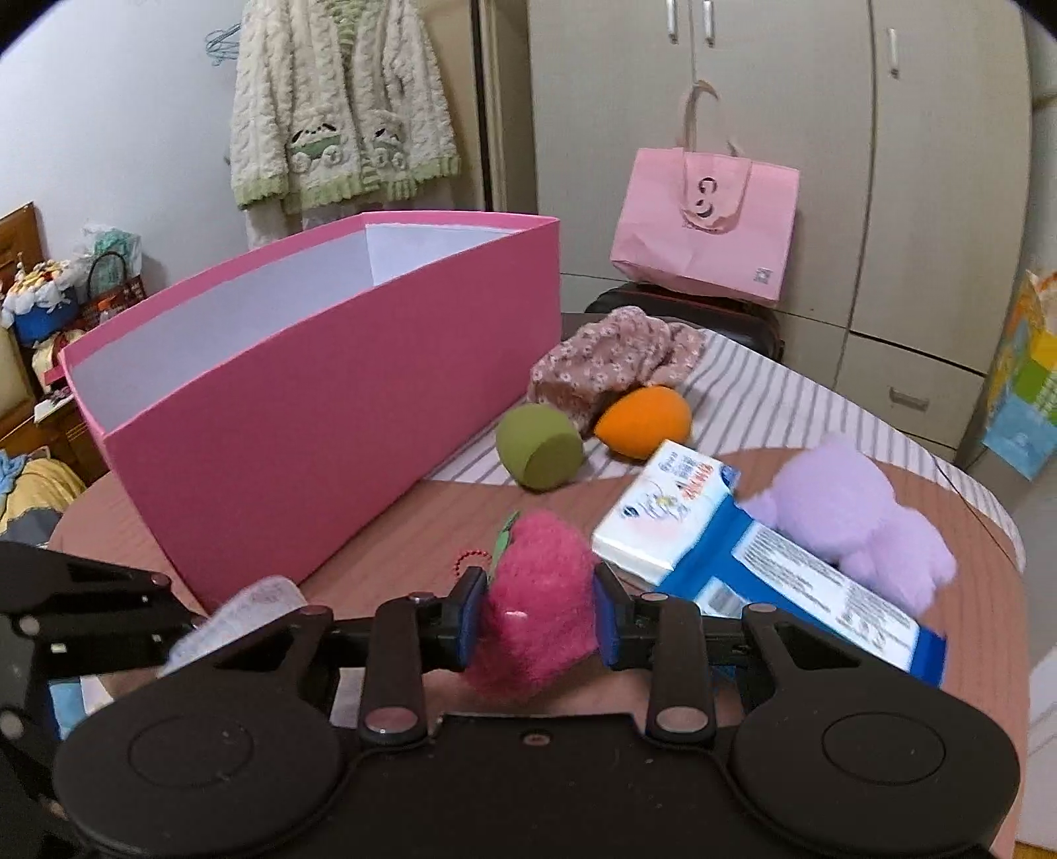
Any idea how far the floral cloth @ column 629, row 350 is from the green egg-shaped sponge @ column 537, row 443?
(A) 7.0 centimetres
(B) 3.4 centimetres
(A)
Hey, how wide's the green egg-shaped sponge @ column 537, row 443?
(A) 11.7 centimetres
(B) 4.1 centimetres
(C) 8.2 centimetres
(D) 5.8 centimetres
(B)
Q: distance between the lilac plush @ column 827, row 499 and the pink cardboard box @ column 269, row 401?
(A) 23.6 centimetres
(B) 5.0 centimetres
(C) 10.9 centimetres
(A)
